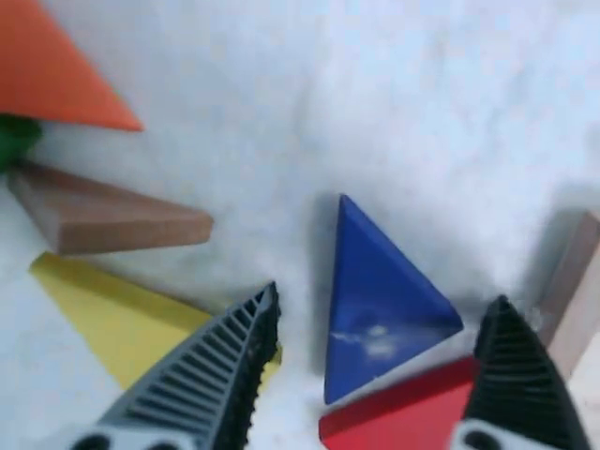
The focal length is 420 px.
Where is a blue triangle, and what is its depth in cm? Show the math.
Pixel: (388, 316)
Edges: (332, 299), (452, 308)
Size in the image = sqrt((452 - 332)^2 + (308 - 299)^2) = 120 px
Physical size ≈ 2.9 cm
Depth = focal length * physical size / size in the image = 420 * 2.9 / 120 = 10.2 cm
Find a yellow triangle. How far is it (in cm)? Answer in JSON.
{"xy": [129, 325], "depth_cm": 10.9}
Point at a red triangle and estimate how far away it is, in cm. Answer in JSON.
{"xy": [49, 82], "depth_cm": 7.6}
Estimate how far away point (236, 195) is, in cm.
9.8
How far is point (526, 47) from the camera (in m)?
0.08
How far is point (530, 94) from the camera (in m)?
0.09
